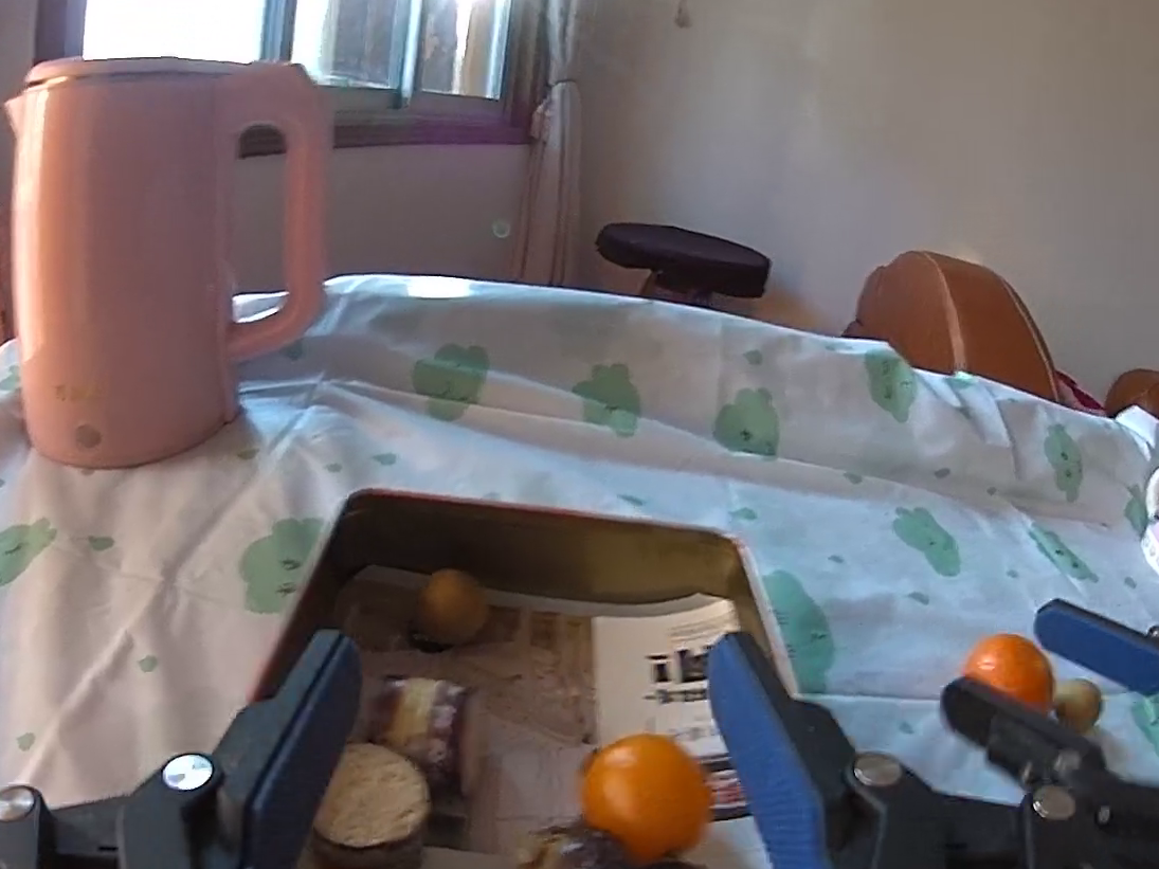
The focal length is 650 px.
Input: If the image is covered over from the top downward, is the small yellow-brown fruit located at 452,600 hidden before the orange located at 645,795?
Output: yes
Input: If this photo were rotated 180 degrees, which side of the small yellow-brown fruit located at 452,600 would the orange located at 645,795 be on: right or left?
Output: left
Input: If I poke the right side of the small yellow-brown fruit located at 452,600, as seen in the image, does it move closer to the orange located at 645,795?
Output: no
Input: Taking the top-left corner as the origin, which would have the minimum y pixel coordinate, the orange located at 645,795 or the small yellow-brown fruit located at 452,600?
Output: the small yellow-brown fruit
